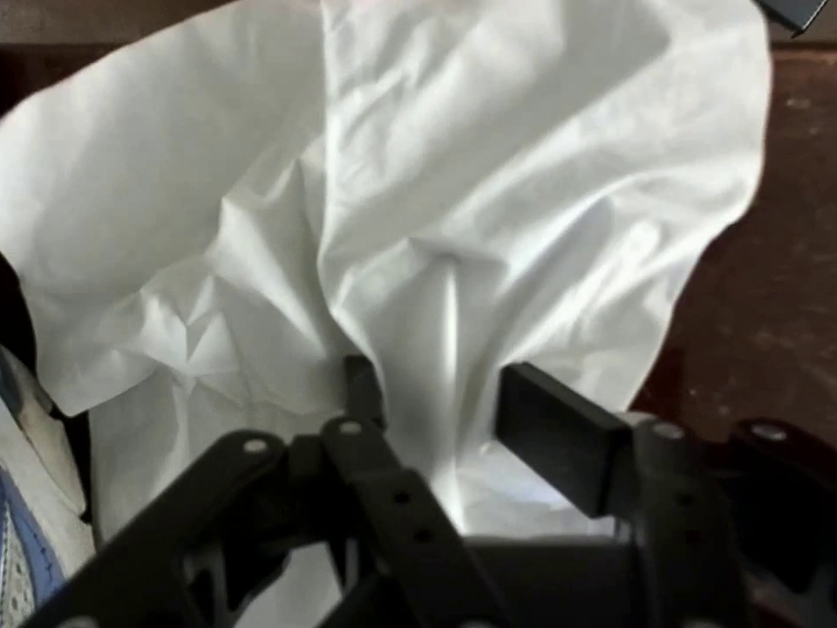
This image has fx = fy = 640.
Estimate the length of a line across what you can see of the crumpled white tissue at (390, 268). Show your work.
Real span ~ 17.0 cm
Edges: (17, 272), (694, 265)
Apparent span = sqrt((694 - 17)**2 + (272 - 265)**2) = 677 px
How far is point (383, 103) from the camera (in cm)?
14.2
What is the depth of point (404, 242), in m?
0.142
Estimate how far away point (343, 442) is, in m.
0.121
